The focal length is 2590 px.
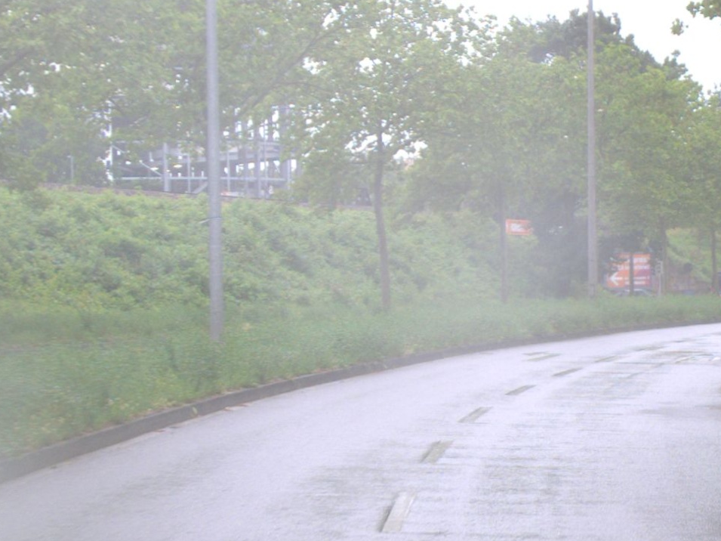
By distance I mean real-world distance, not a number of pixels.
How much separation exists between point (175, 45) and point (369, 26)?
1536 cm

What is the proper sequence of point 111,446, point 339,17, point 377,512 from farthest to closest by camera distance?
point 339,17 > point 111,446 > point 377,512

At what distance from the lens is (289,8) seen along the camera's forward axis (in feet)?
219

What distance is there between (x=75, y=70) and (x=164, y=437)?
1260 inches

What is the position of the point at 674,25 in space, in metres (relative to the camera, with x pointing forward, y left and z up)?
(41.87, -5.08, 3.94)

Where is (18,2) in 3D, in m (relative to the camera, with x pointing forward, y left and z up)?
(47.94, 6.30, 4.90)

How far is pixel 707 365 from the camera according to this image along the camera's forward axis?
1652 inches

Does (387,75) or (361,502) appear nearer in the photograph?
(361,502)

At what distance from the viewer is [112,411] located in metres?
23.0

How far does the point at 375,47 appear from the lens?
221 feet

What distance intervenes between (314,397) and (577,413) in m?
11.9

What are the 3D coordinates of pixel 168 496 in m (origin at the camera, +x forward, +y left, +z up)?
(17.83, 1.32, -1.55)

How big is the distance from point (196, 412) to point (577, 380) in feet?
54.2

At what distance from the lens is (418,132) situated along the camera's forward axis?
77692 mm

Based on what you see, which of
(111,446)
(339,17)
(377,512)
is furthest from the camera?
(339,17)

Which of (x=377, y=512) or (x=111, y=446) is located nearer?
(x=377, y=512)

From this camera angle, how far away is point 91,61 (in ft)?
181

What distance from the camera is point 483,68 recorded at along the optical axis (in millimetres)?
80060

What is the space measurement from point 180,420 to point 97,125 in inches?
1524

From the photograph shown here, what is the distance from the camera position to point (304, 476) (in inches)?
768

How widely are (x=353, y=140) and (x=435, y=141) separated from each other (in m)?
2.48

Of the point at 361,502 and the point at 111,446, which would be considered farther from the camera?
the point at 111,446

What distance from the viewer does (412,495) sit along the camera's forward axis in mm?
18233
